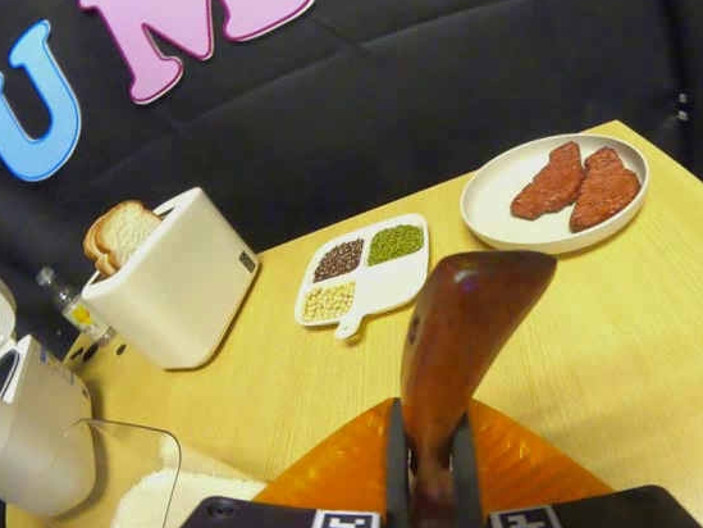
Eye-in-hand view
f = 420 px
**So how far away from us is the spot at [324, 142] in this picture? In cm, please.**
62.2 cm from the camera.

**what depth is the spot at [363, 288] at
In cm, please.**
The camera is 41.5 cm from the spot at [363, 288].

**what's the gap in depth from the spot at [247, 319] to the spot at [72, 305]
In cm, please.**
The spot at [72, 305] sits 11.8 cm further back.

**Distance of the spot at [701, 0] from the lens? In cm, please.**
Roughly 33.2 cm.

